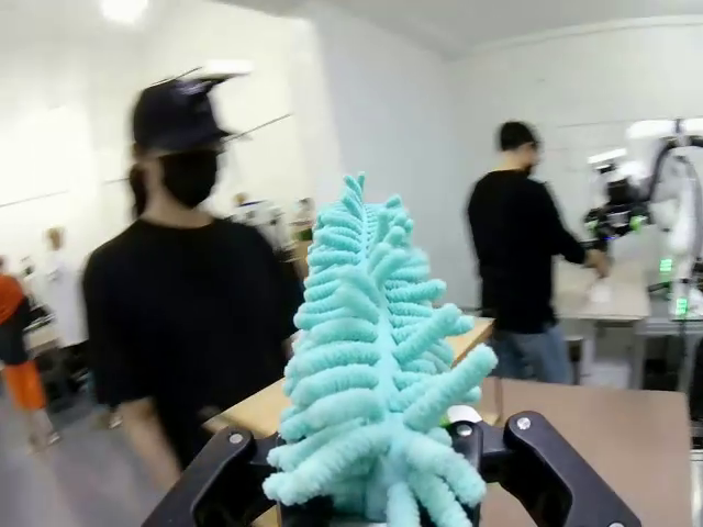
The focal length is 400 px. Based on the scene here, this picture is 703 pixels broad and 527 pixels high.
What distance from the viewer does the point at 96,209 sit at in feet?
16.174

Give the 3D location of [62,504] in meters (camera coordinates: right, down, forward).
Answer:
(-1.953, 1.450, 1.757)

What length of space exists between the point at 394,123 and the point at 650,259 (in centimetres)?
225.0

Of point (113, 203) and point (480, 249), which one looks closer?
point (480, 249)

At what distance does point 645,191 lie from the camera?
0.620 meters

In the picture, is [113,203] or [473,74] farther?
[113,203]

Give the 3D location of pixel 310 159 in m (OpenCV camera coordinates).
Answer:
(-0.276, -0.688, 2.119)

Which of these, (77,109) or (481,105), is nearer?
(481,105)

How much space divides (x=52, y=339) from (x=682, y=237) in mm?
4996

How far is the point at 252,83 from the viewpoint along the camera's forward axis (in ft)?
11.387

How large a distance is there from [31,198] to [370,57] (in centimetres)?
496.1

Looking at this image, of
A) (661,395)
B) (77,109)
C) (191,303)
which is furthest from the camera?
(77,109)

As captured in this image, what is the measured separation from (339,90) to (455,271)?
167.5 centimetres

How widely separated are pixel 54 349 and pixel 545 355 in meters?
4.699

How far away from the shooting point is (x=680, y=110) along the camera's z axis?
2.142m

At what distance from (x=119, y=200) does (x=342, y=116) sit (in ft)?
15.741

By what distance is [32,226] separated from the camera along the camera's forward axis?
13.469 ft

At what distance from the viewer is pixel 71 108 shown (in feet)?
14.338

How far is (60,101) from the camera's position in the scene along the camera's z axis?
418.4cm

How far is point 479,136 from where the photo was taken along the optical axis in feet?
10.569

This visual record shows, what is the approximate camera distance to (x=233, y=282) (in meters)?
0.710

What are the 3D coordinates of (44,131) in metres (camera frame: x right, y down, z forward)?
(-4.528, -2.184, 4.077)

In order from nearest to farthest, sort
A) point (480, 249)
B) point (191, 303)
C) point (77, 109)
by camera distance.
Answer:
1. point (191, 303)
2. point (480, 249)
3. point (77, 109)
